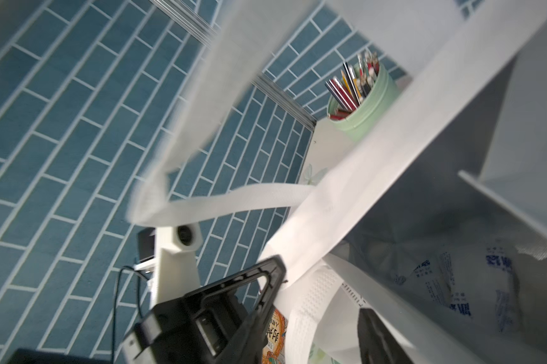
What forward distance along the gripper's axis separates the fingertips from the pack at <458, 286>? 10.6 centimeters
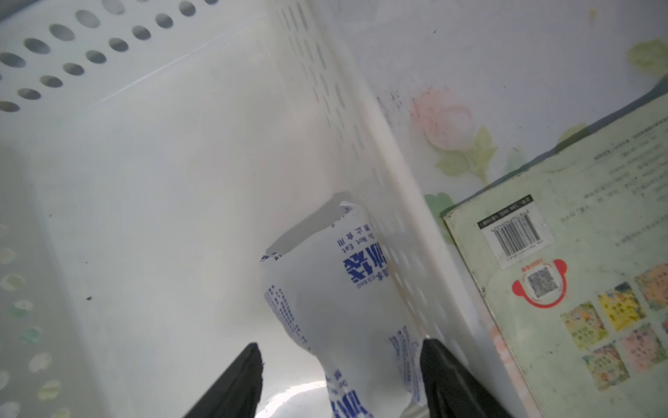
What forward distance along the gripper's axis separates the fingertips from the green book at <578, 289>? 4.5 centimeters
